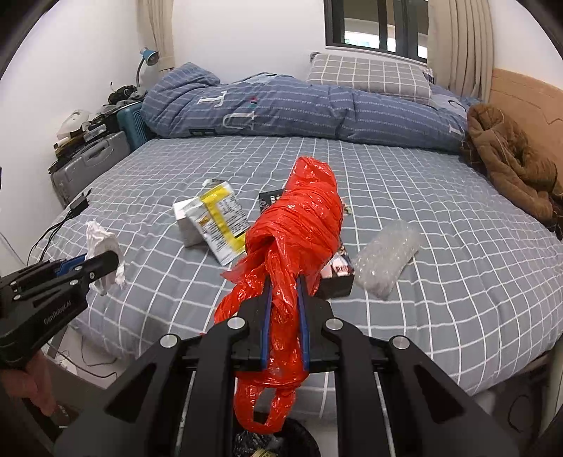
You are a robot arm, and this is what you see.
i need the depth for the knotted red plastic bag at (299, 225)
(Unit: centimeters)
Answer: 13.1cm.
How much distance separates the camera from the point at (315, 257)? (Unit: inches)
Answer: 5.1in.
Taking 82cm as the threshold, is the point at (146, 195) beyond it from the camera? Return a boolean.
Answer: False
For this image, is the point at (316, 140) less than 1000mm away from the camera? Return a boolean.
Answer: True
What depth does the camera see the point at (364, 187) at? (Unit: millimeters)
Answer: 488mm.
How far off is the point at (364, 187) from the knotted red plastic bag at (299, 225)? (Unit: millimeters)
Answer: 410mm.
